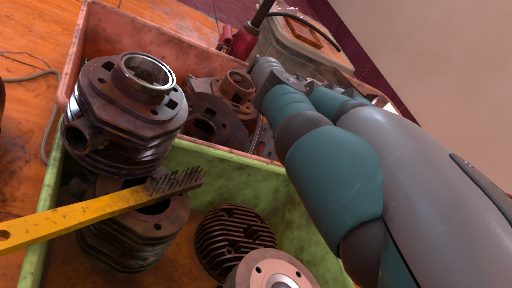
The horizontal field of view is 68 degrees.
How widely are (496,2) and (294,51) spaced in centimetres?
75.4

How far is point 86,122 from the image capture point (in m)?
0.365

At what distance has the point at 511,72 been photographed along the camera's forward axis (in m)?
1.074

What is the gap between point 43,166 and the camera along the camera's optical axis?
0.519 meters

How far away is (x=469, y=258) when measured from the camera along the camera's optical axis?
0.073 metres

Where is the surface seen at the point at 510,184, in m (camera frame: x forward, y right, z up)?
(0.989, 0.666, -0.106)

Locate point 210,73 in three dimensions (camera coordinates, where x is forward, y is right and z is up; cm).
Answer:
(81.3, -9.8, 15.2)

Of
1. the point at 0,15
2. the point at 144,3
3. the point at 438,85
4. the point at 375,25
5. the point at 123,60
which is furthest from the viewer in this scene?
the point at 375,25

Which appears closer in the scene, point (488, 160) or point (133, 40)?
point (133, 40)

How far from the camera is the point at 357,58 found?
66.57 inches

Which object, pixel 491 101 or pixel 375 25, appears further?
pixel 375 25

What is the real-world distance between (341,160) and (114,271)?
38.9cm

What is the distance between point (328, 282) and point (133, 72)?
0.375 meters

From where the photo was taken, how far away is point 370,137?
0.114 metres

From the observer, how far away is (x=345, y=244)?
0.098m

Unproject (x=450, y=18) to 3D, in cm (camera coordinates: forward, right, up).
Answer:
(131.6, 67.8, 43.7)

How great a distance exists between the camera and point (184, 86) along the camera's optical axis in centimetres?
77.2

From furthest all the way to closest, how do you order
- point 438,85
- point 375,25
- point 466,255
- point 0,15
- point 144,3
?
point 375,25 → point 438,85 → point 144,3 → point 0,15 → point 466,255

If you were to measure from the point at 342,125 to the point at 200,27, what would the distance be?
3.569ft

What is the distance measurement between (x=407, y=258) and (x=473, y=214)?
0.056ft

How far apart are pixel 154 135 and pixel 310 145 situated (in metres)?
0.291

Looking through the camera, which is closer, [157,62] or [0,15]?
[157,62]

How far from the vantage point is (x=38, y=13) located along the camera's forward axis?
75.9 centimetres
